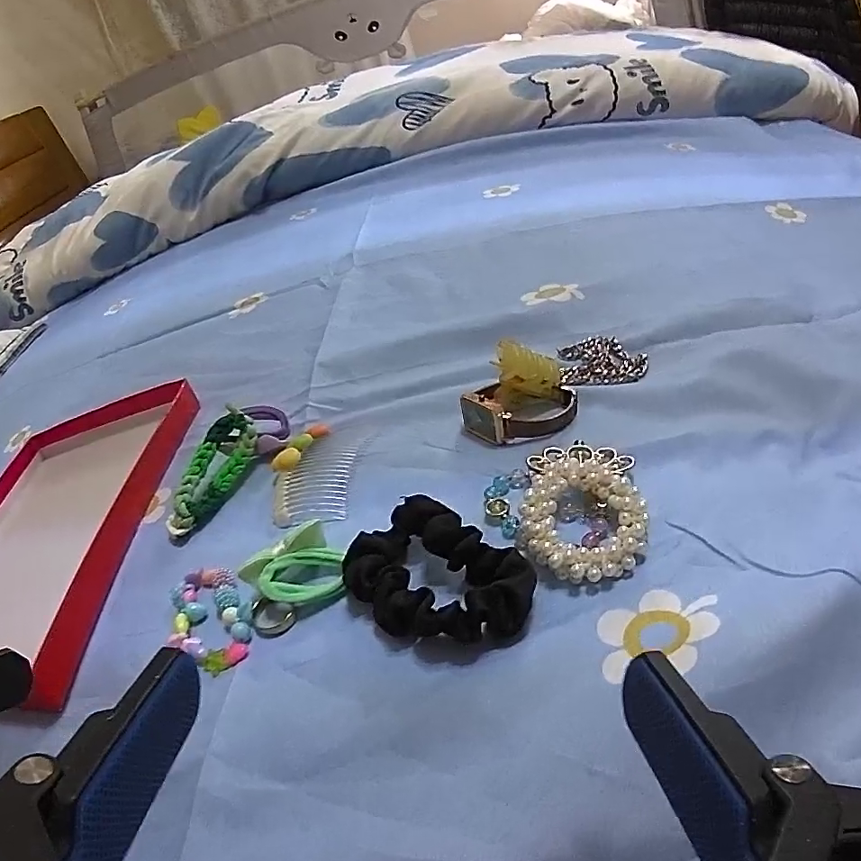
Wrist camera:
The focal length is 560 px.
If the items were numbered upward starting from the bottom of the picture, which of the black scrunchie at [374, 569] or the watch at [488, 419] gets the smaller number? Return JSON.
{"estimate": "the black scrunchie"}
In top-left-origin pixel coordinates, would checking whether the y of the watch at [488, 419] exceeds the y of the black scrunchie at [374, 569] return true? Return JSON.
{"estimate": "no"}
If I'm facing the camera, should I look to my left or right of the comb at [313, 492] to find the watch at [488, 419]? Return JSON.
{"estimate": "left"}
